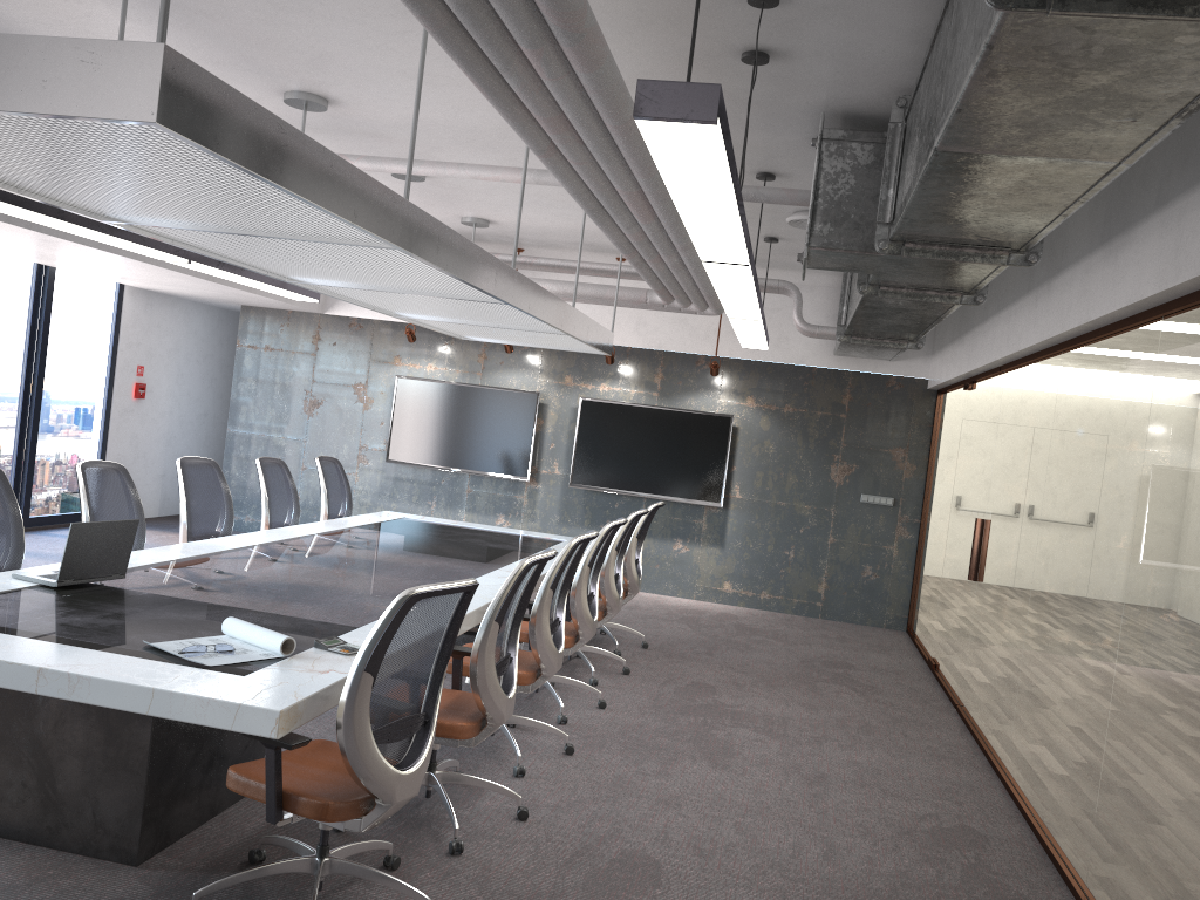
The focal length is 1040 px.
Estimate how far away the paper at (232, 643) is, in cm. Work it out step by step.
Edge pixels: (162, 651), (291, 636)
Real size ≈ 45.6 cm
Size in the image = sqrt((291 - 162)^2 + (651 - 636)^2) = 130 px
Depth = focal length * real size / size in the image = 1040 * 45.6 / 130 = 364.8 cm
